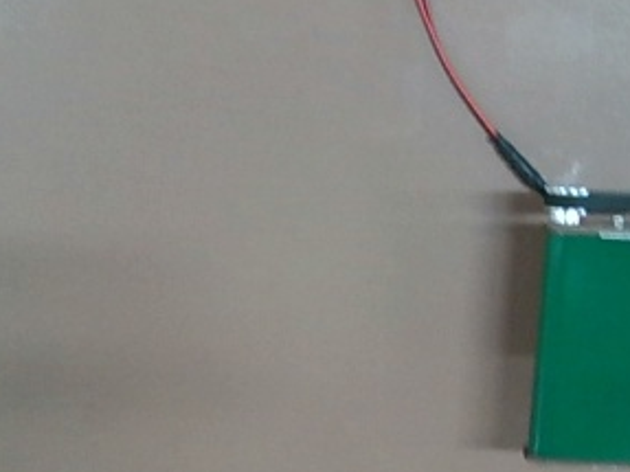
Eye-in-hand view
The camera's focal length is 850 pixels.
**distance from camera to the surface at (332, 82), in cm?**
58.5

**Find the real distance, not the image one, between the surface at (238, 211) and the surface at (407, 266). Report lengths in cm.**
12.5

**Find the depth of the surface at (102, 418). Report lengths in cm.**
62.0

